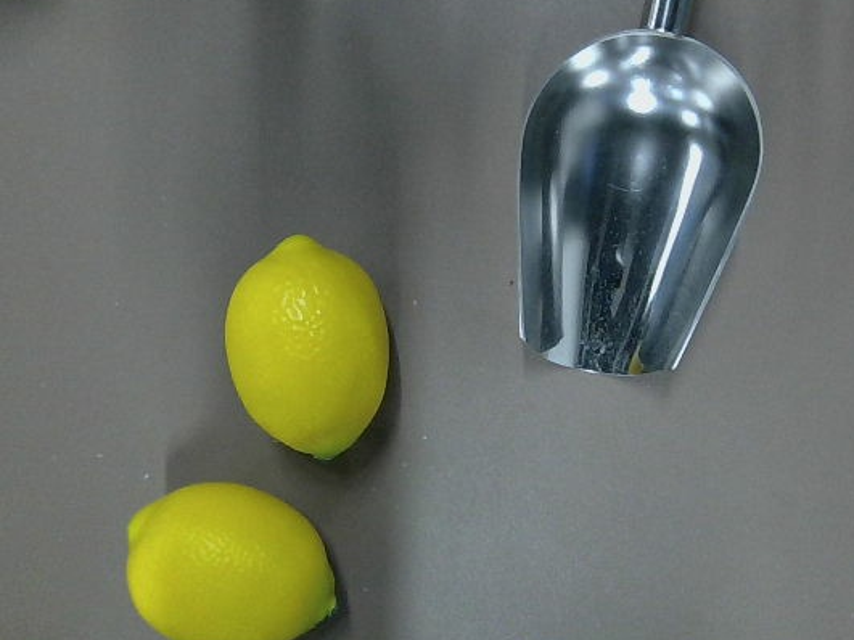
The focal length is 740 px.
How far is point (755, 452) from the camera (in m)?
0.35
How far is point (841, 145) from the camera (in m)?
0.34
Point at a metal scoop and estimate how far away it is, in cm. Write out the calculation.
Pixel: (640, 143)
Edges: (523, 143), (759, 143)
Apparent size = 759 - 523 = 236 px
True size ≈ 9.6 cm
Distance = focal length * true size / apparent size = 740 * 9.6 / 236 = 30.1 cm
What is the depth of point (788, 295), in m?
0.35
